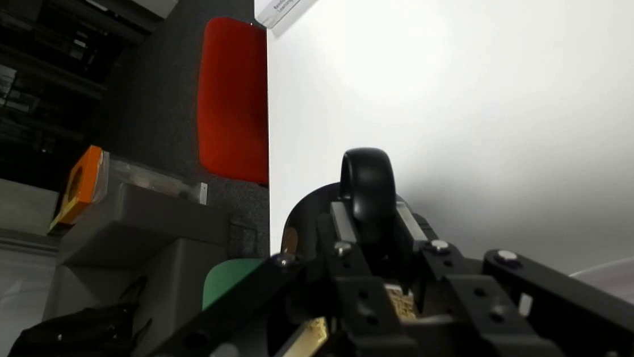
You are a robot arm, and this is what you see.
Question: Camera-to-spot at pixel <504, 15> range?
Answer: about 0.4 m

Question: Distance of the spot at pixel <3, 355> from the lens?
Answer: about 1.9 m

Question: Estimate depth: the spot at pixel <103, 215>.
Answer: about 1.4 m

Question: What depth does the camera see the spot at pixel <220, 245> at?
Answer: about 1.6 m

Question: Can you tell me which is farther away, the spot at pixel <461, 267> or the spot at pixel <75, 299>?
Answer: the spot at pixel <75, 299>

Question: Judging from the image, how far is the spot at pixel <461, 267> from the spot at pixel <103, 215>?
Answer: about 1.6 m

